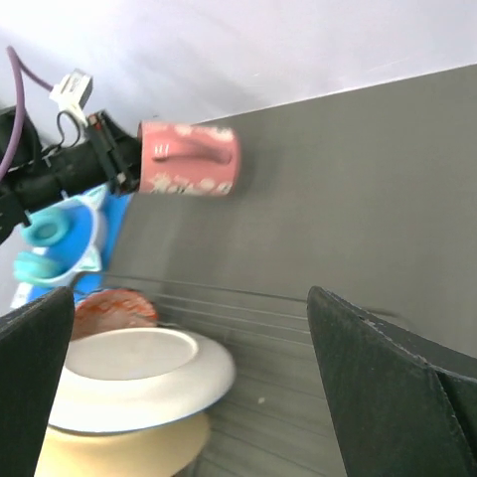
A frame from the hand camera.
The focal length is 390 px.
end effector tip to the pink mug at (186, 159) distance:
31 centimeters.
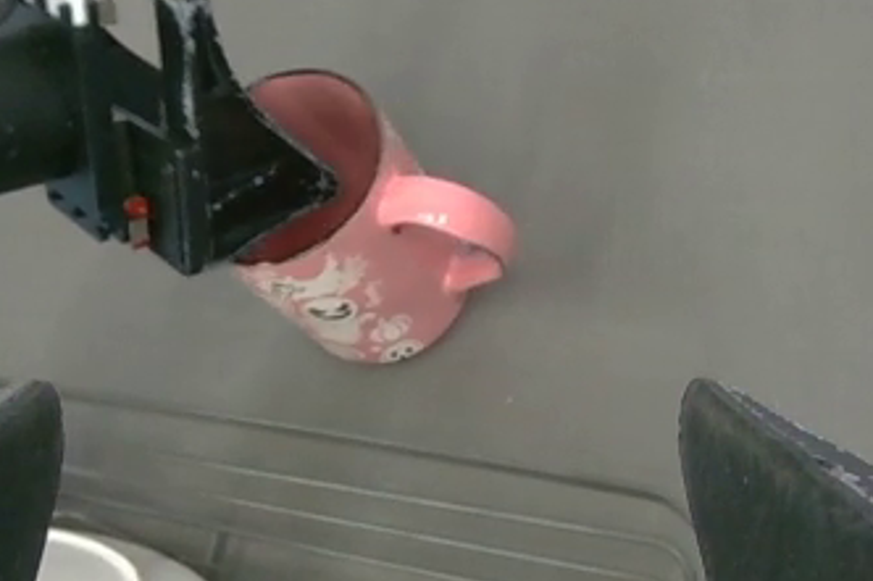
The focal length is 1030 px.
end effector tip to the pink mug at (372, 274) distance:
26 centimeters.
